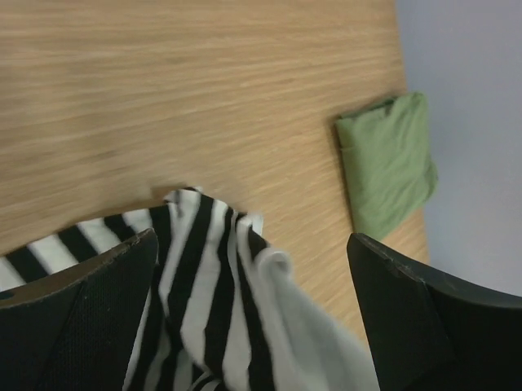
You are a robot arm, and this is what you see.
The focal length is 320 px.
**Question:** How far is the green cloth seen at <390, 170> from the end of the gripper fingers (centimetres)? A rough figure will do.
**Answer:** 40 cm in a straight line.

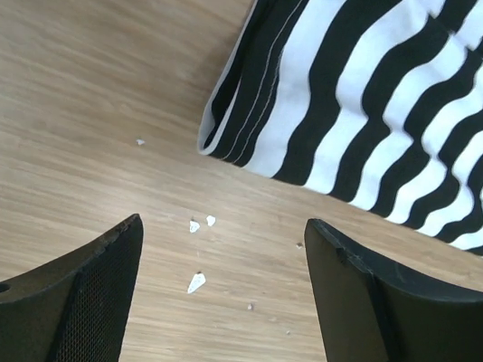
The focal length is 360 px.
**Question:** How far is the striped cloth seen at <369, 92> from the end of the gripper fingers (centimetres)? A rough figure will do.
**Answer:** 12 cm in a straight line.

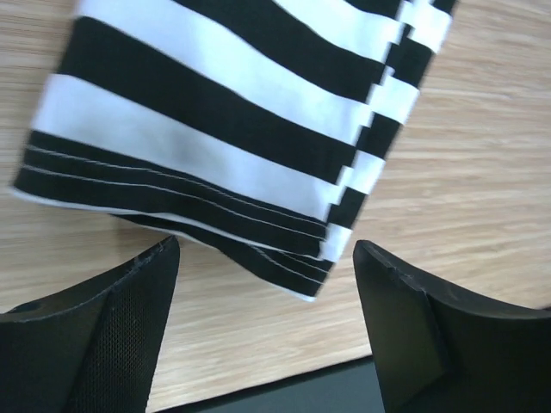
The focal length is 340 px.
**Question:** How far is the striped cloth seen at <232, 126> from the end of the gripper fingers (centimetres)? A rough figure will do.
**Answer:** 5 cm in a straight line.

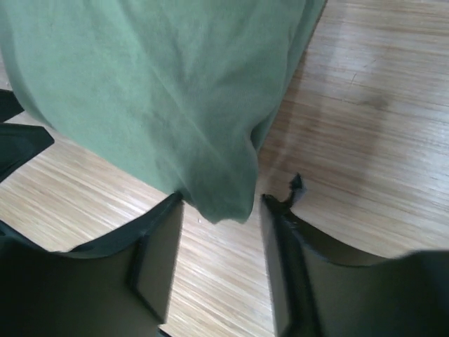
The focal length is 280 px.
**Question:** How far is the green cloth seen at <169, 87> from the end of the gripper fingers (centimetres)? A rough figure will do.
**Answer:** 7 cm in a straight line.

